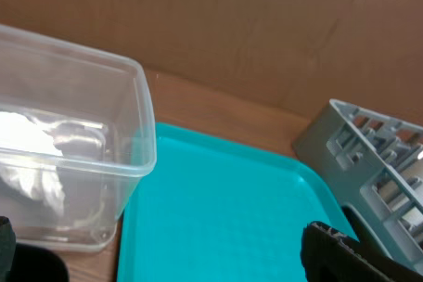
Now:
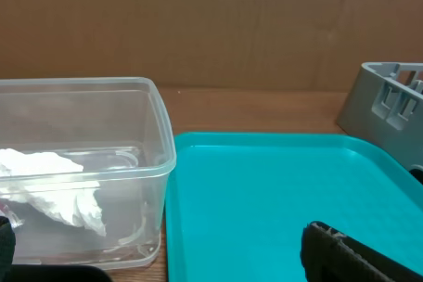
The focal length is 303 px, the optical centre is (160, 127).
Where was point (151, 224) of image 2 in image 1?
[110, 211]
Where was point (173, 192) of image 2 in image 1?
hidden
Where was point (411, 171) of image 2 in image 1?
[342, 208]
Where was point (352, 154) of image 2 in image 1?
[300, 180]
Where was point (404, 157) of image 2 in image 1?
[341, 194]
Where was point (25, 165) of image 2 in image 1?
out of view
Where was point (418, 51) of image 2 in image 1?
[375, 99]
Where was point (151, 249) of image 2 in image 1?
[104, 235]
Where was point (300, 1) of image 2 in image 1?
[294, 23]
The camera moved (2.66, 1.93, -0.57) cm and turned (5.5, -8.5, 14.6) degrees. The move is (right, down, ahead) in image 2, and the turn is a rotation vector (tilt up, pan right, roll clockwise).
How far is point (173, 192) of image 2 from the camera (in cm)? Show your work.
Same point in image 1: hidden, so can't triangulate
Depth ≈ 34.3 cm
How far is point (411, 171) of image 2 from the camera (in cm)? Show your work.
Same point in image 1: (342, 208)
Lens distortion: too large to triangulate
Depth ≈ 36.8 cm
